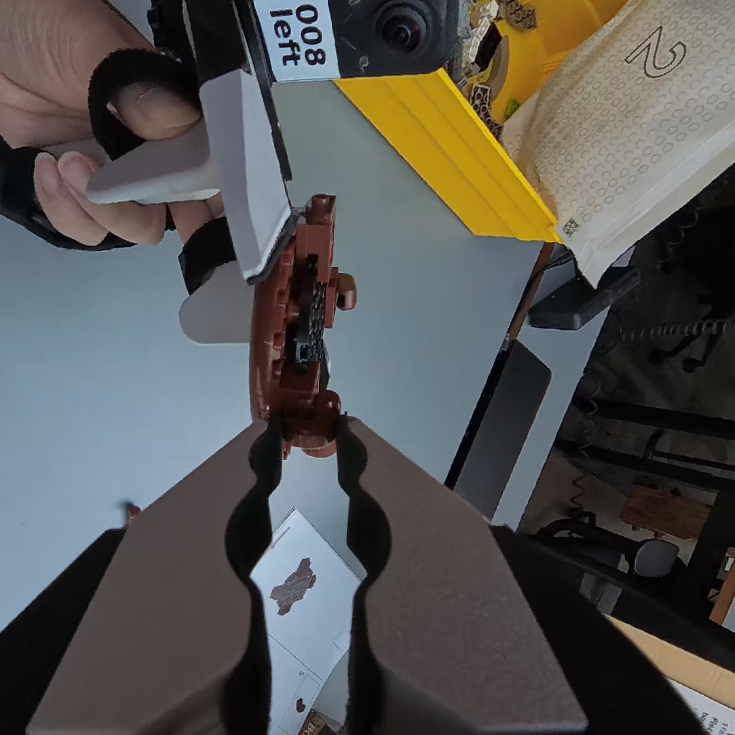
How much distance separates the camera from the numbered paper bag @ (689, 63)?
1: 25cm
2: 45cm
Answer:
2: 45cm
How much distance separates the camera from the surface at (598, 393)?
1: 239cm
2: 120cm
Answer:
1: 239cm
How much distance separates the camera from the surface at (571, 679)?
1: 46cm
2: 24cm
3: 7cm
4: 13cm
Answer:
3: 7cm
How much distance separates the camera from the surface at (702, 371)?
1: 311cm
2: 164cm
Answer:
1: 311cm
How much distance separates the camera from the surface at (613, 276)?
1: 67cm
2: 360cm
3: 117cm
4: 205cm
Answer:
1: 67cm
